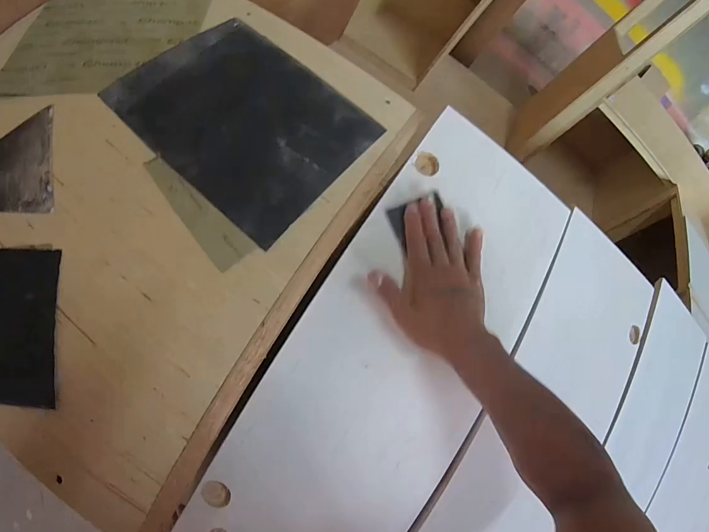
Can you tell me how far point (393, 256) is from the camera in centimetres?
43.5

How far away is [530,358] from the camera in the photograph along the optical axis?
46.3 centimetres

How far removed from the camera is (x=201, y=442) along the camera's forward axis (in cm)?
27.3

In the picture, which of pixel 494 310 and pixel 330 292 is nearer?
pixel 330 292

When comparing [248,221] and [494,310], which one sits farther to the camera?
[494,310]

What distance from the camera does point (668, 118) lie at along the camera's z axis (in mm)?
1244

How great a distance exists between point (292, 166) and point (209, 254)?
127 millimetres

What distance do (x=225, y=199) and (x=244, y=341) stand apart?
0.134 m

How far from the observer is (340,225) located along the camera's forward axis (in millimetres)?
392

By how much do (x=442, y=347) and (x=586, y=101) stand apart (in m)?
1.672

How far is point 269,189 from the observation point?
14.62 inches

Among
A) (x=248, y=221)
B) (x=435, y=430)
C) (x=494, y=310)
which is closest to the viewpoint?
(x=248, y=221)

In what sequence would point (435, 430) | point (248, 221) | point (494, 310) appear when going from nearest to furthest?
point (248, 221)
point (435, 430)
point (494, 310)

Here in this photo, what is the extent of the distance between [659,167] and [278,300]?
1.922 m

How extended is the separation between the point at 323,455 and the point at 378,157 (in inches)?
13.23

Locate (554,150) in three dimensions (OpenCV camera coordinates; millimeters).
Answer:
(1310, -776, 2242)

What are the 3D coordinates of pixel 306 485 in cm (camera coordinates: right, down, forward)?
(-5.5, 23.1, 36.3)

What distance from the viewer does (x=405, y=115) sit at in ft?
1.576

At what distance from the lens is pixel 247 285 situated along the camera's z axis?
0.332 m

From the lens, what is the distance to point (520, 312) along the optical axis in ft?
1.540

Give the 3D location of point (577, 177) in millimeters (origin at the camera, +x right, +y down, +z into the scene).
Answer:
(1387, -564, 2099)

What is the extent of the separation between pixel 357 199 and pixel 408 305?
125 mm
